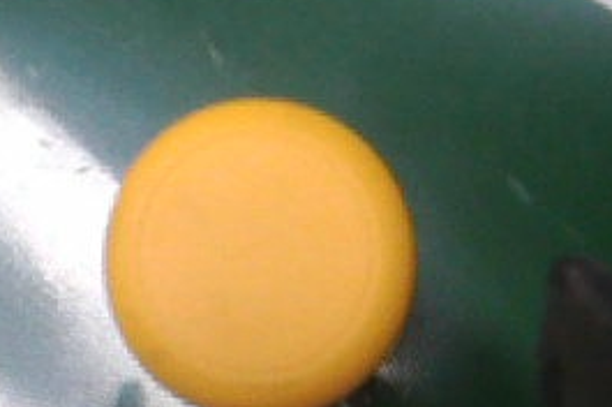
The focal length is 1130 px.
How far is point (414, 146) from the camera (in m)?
0.210
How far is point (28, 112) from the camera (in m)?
0.219
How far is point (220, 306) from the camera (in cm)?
12.5
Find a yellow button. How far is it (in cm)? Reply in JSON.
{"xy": [257, 239], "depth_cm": 12.8}
